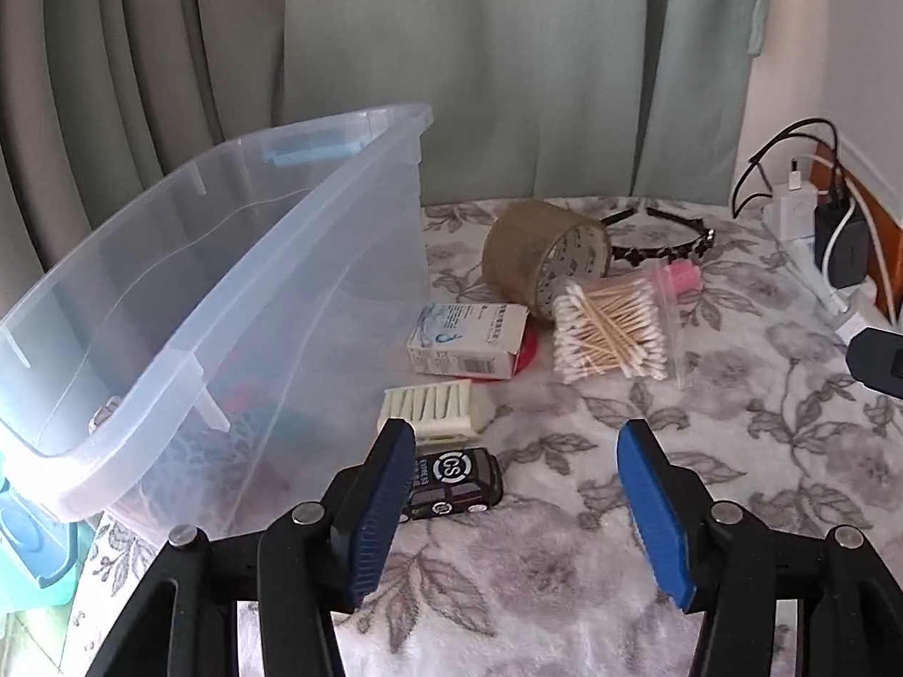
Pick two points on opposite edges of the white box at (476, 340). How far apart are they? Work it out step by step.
Physical size ≈ 7.4 cm
Edge pixels: (411, 336), (520, 343)
Apparent size = √((520 − 411)² + (343 − 336)²) = 109 px
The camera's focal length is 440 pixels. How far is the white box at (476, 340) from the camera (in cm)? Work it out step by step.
Depth = focal length × physical size / apparent size = 440 × 7.4 / 109 = 29.9 cm
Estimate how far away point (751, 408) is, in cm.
25.1
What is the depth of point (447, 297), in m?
0.370
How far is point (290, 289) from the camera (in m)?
0.142
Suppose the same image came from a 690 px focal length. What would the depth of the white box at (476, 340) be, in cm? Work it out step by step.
Depth = focal length × physical size / apparent size = 690 × 7.4 / 109 = 46.8 cm
